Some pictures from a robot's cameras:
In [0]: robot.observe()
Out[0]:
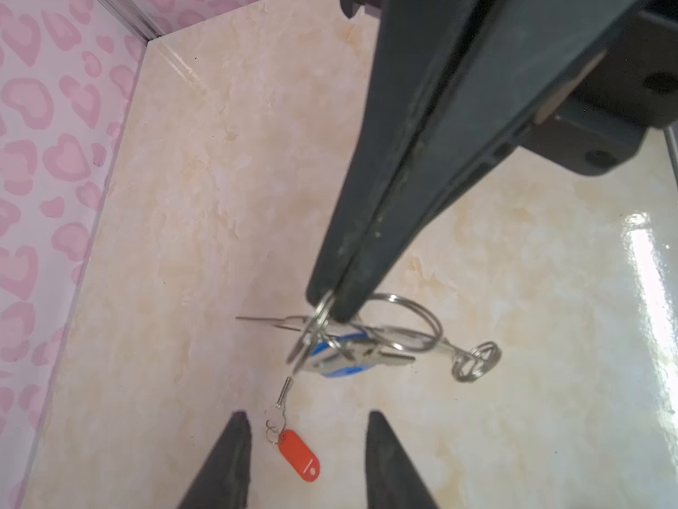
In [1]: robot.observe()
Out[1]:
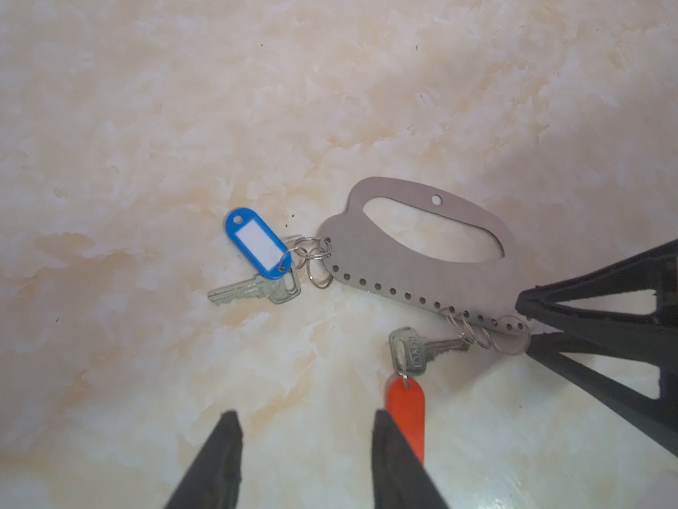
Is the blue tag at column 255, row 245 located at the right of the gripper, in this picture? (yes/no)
No

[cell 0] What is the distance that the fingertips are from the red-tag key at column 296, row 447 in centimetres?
29.9cm

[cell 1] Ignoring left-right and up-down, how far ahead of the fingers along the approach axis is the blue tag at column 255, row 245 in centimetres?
13.1cm

